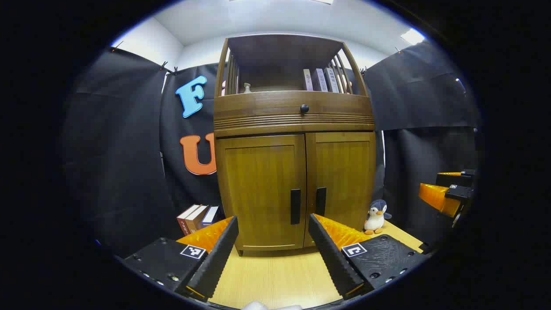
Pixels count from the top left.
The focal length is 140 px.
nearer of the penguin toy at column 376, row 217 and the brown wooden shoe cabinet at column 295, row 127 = the brown wooden shoe cabinet
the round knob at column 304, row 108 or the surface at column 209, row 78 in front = the round knob at column 304, row 108
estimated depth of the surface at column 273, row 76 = 78.0 cm
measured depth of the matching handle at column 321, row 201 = 43.0 cm
